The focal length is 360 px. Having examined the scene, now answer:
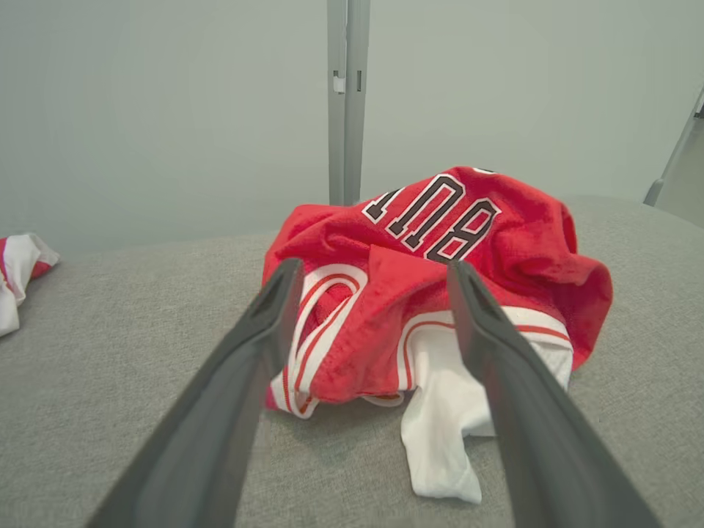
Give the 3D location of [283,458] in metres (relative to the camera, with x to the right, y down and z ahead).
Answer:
(-0.036, 0.104, 0.193)

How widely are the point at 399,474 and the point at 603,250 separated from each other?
0.36 meters

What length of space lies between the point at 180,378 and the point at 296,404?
0.09 meters

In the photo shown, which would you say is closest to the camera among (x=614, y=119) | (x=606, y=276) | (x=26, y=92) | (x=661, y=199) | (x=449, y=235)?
(x=606, y=276)

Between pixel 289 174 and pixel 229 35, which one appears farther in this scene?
pixel 289 174

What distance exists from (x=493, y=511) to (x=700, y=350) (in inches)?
9.21

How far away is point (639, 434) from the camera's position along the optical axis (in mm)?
210

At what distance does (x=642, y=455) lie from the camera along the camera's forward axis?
20.1 cm

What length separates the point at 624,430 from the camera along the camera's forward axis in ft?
0.70

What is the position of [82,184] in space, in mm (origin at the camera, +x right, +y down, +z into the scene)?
(-434, -128, 572)

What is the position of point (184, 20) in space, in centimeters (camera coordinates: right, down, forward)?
(-24.2, -35.2, 50.0)

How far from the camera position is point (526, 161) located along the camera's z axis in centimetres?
84.3

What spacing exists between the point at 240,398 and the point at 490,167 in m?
0.86

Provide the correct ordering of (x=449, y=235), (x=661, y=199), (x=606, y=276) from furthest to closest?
(x=661, y=199), (x=449, y=235), (x=606, y=276)

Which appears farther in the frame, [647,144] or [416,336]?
[647,144]

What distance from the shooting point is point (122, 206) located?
611 millimetres

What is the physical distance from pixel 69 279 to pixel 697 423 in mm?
500

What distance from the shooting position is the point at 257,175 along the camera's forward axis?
656 millimetres

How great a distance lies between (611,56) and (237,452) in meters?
1.05

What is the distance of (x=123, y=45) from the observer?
49.3cm

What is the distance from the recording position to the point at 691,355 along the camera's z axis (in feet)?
0.87

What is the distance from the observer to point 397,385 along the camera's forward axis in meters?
0.20

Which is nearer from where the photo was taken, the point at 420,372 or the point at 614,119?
the point at 420,372
